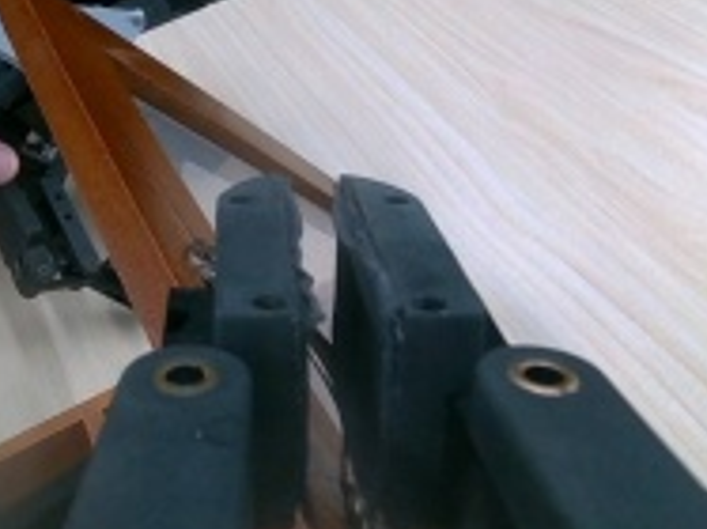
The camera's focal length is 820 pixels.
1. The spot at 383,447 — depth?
About 8.6 centimeters
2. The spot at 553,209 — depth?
About 41.0 centimeters
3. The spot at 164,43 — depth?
About 52.3 centimeters
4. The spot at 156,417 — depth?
About 6.5 centimeters
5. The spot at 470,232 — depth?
About 40.5 centimeters
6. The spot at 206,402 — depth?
About 6.7 centimeters
